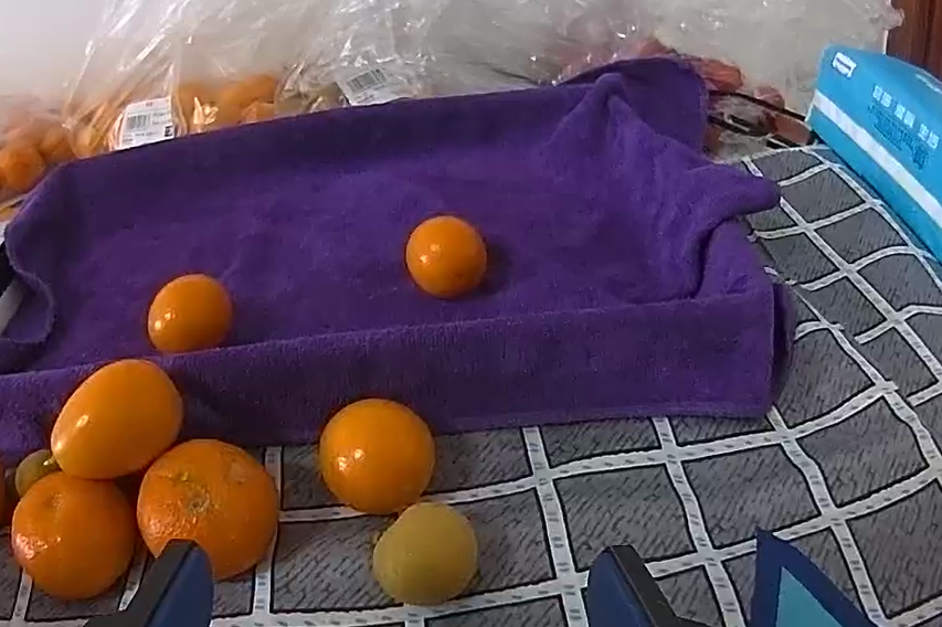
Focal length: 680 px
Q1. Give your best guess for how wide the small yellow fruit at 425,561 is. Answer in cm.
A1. The real-world width of the small yellow fruit at 425,561 is close to 2.8 cm.

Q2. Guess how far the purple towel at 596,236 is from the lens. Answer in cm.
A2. The estimated depth of the purple towel at 596,236 from the camera is 29.0 cm.

